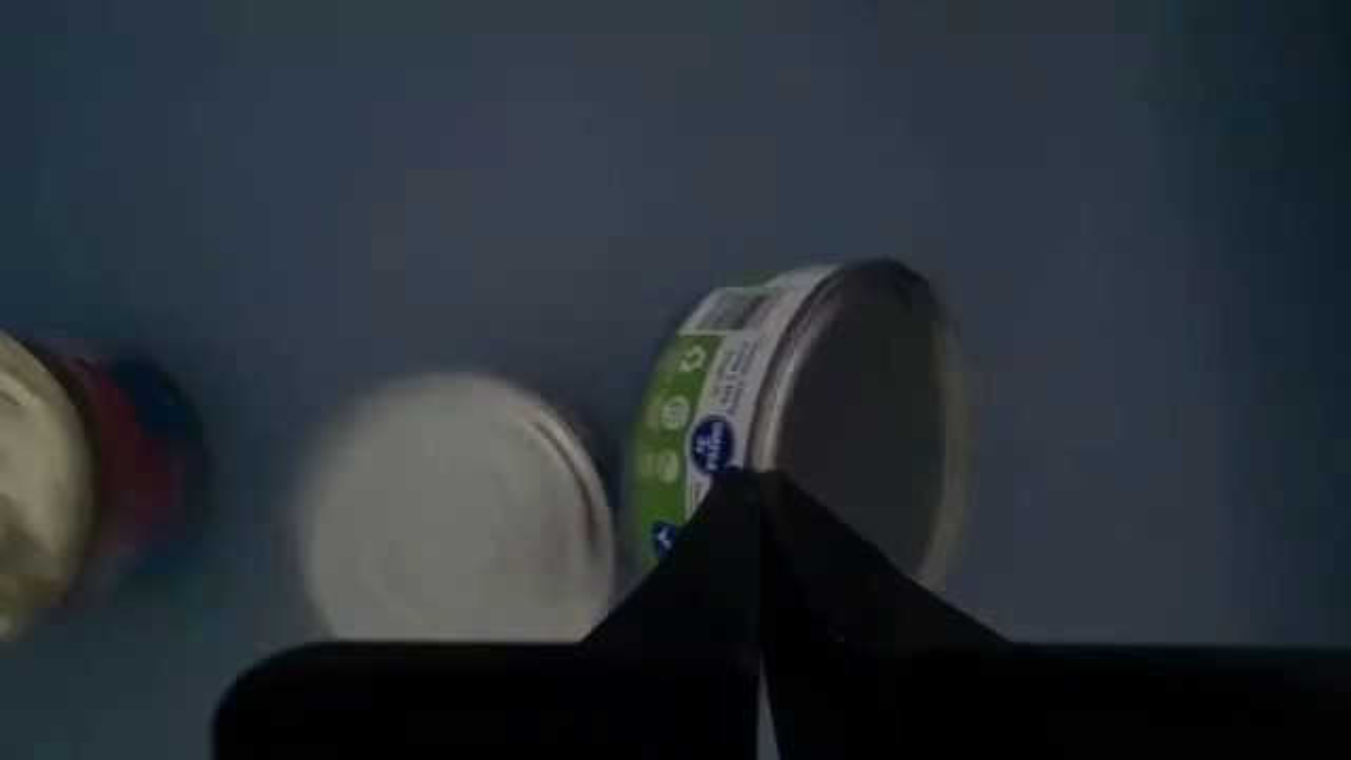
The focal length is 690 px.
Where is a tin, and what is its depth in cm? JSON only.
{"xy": [809, 378], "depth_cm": 11.6}
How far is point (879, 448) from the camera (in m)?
0.13
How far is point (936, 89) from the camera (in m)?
0.20
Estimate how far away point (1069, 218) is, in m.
0.19
